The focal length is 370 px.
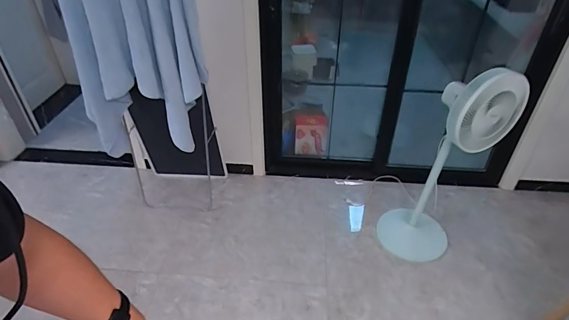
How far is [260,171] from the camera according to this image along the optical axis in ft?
7.463

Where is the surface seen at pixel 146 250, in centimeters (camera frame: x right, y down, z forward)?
(-72.3, 47.3, 191.2)

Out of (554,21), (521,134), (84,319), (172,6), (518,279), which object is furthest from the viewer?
(521,134)

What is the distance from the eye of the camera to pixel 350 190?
2195mm

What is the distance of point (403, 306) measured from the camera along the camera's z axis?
5.579 ft

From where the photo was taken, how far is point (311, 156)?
225.9cm

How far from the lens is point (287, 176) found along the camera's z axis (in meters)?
2.274

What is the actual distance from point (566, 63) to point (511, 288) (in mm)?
1306

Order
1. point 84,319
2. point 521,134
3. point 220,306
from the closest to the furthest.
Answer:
1. point 84,319
2. point 220,306
3. point 521,134

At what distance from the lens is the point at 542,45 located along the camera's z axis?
203.6 cm

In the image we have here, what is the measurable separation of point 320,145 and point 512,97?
1087 millimetres

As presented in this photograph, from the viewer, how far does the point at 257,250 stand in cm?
181.6

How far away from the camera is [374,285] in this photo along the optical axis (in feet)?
5.929

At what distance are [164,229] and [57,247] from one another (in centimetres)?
157.1

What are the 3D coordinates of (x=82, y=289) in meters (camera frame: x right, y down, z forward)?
(-0.284, 0.182, 0.513)

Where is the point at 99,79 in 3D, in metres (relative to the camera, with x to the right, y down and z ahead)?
(-0.793, -0.344, 1.562)

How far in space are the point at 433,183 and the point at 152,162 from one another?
1635 mm

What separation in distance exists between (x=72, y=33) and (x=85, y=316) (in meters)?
1.395

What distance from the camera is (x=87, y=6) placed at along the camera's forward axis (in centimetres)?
141.0

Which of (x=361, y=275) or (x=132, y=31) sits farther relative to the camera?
(x=361, y=275)

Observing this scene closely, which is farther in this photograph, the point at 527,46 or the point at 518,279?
the point at 527,46

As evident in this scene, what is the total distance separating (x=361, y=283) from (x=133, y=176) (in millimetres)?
1504

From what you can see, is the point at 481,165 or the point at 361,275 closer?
the point at 361,275
